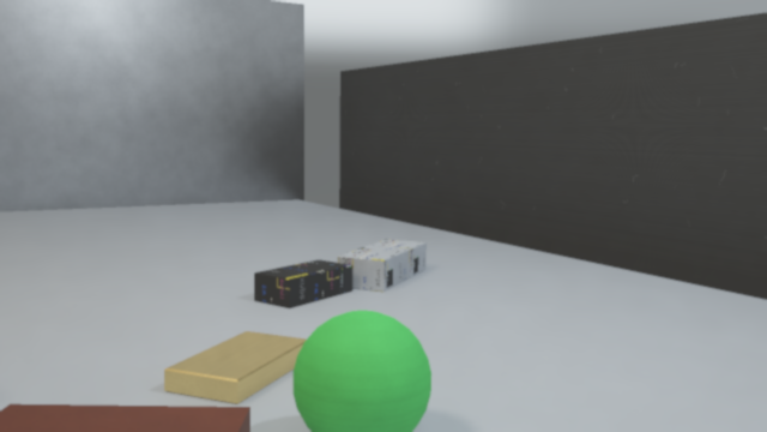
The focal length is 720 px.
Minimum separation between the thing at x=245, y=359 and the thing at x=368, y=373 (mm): 48
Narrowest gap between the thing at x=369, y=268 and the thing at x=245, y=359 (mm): 178
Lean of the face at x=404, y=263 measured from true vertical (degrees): 0
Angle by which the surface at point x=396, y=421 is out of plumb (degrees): 15
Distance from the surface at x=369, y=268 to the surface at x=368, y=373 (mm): 318
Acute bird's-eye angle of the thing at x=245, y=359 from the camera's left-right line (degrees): 68
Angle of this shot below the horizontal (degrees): 7
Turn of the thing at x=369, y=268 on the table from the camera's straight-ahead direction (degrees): 22
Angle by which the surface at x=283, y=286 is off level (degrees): 90
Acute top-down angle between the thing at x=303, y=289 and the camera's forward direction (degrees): 36
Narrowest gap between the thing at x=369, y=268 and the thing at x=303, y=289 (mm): 5
